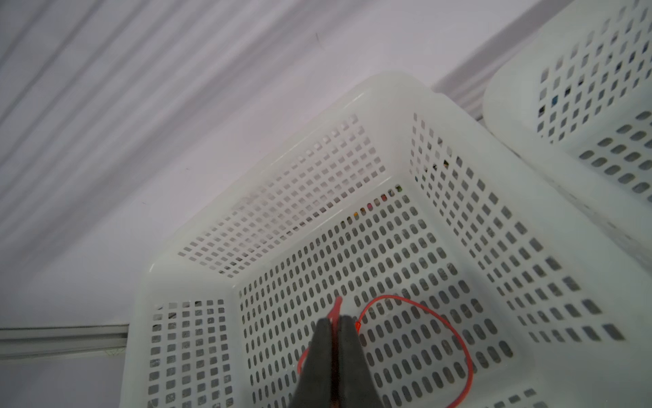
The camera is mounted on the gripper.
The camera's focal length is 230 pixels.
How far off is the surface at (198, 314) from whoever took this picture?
It's 28.4 centimetres away.
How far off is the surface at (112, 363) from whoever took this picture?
It's 41.6 centimetres away.
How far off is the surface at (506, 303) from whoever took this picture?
It's 16.7 centimetres away.
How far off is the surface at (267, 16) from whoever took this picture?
It's 14.8 centimetres away.
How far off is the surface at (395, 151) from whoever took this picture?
It's 23.1 centimetres away.
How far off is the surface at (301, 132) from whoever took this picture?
It's 21.7 centimetres away.
